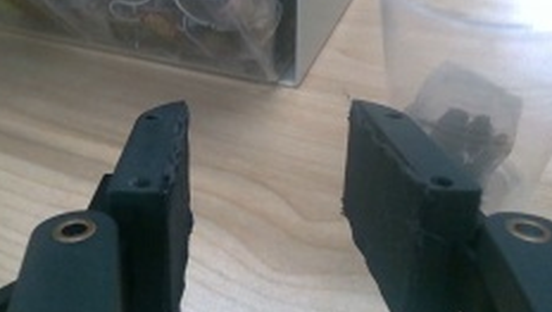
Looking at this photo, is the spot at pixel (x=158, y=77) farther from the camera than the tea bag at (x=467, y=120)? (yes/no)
yes
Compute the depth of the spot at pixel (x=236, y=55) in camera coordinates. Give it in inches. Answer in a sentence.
The distance between the lens and the spot at pixel (x=236, y=55) is 9.5 in.
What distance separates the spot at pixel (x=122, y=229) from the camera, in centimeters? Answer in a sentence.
In camera coordinates, the spot at pixel (x=122, y=229) has a depth of 7.4 cm.
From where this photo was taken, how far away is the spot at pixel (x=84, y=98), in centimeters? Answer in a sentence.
From where the picture was taken, the spot at pixel (x=84, y=98) is about 27.1 cm away.
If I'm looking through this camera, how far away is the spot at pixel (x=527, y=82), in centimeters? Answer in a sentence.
The spot at pixel (x=527, y=82) lies at roughly 13.7 cm from the camera.
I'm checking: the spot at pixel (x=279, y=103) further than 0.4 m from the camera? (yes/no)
no
